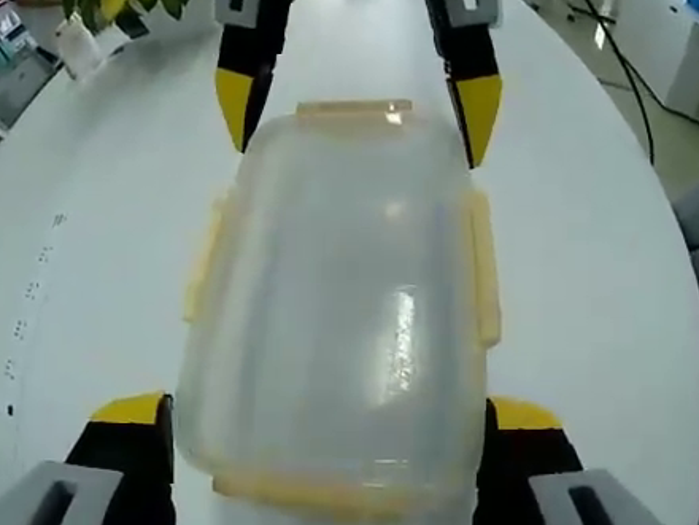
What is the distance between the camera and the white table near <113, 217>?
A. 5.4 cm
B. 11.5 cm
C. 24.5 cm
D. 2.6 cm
C
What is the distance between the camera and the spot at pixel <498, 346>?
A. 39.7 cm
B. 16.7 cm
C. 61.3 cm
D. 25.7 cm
B
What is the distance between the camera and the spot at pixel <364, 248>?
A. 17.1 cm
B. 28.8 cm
A
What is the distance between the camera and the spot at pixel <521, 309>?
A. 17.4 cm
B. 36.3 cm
A
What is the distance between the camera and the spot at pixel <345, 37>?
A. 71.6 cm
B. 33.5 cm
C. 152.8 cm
B
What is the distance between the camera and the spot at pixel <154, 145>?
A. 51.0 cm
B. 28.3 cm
B
